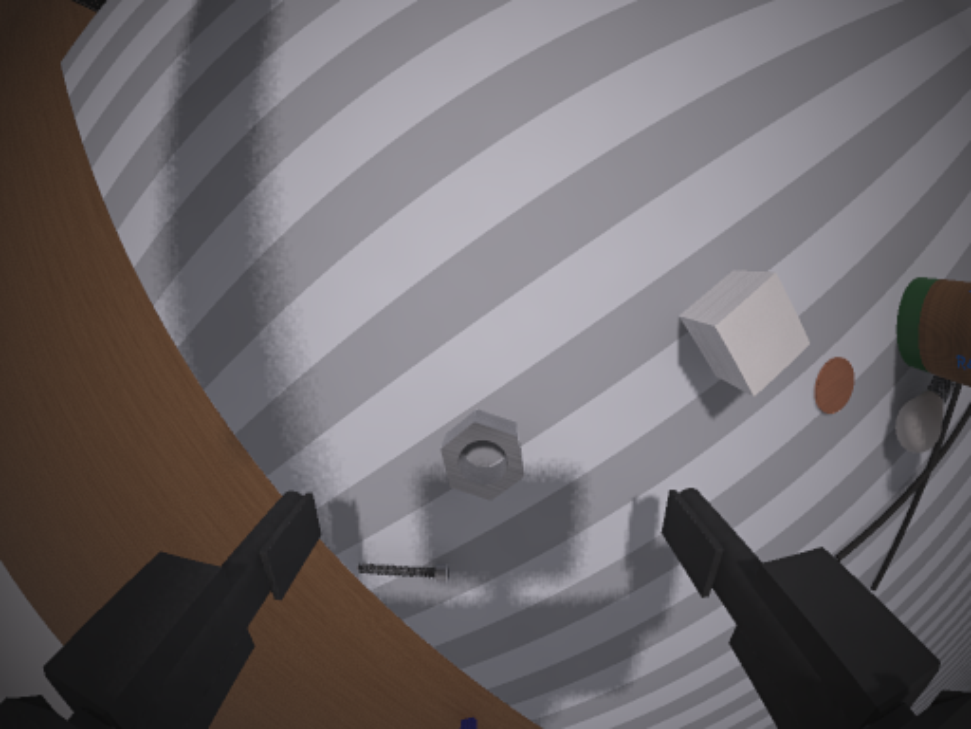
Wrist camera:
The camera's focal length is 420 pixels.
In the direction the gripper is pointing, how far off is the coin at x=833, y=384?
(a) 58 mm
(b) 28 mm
(b)
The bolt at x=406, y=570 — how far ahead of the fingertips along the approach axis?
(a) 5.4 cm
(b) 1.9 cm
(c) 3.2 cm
(c)
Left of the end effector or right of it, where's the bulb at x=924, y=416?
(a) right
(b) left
(a)
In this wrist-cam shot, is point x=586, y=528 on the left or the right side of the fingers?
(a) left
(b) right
(b)
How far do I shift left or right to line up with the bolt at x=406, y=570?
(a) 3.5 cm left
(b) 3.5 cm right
(a)
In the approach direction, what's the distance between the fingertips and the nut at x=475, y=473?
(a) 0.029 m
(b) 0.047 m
(a)
